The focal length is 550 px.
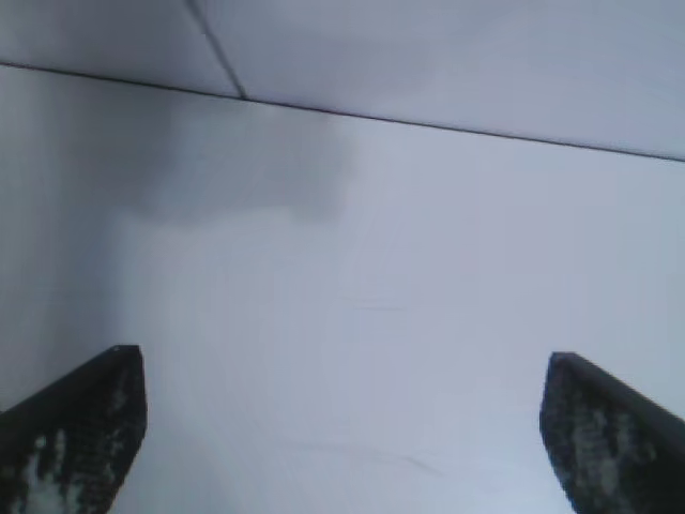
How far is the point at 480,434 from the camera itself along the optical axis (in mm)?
281

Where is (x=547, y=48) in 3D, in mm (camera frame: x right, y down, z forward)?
(79, -77, 218)

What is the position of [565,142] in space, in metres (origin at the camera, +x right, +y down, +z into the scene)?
(0.118, -0.055, 0.297)

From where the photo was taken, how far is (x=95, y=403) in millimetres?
98

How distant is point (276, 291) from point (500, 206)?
128mm

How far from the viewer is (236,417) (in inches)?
11.23

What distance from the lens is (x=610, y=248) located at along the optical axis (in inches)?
11.41

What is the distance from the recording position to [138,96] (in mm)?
305

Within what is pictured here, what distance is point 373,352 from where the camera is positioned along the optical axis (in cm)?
28.7

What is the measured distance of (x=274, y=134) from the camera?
0.989ft

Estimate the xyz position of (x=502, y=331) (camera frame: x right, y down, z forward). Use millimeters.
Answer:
(81, 45, 287)

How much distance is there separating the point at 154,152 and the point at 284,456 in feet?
0.58

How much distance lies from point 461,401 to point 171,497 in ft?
0.51

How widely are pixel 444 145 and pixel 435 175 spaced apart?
17 millimetres

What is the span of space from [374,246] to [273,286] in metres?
0.06

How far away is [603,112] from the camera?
0.26m

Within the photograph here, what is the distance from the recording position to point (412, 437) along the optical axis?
28.2cm

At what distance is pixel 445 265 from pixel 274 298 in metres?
0.09
